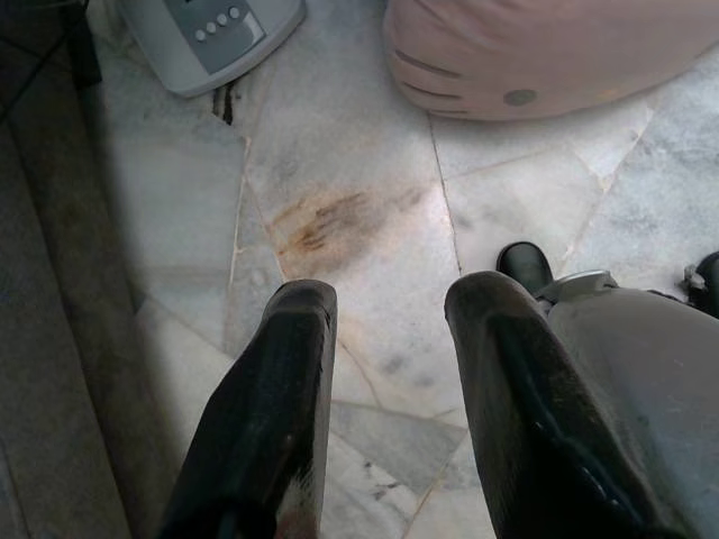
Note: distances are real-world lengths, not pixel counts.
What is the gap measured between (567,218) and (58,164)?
628 millimetres

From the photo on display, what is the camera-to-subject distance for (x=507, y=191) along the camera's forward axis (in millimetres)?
599

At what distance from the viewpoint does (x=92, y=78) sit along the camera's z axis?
67.1 cm

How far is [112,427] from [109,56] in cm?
52.9

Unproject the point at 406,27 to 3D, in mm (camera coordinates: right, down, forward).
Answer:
(38, -216, 404)

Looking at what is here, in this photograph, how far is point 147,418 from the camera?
579 mm

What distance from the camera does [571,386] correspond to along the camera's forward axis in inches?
2.37

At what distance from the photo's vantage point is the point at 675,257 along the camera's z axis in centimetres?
57.8

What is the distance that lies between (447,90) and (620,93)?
0.650 ft

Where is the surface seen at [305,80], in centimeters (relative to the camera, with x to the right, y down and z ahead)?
(-8.2, -26.1, 62.9)

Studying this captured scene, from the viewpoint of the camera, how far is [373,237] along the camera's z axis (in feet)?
2.072

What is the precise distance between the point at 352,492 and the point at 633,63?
0.637 metres

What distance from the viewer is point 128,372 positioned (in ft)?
1.858

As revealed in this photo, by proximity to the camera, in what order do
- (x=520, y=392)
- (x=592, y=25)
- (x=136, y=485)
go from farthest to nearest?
(x=136, y=485) → (x=592, y=25) → (x=520, y=392)

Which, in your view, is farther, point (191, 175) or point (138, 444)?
point (191, 175)

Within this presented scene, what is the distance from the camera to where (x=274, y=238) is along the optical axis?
65.3cm

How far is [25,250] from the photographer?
0.432 m

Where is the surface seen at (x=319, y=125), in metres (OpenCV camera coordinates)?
(-0.061, -0.199, 0.632)

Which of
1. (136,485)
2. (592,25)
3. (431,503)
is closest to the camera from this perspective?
(592,25)

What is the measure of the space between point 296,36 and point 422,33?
0.293 metres

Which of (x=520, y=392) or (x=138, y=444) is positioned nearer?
(x=520, y=392)

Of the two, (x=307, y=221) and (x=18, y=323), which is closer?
(x=18, y=323)

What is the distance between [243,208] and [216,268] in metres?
0.099
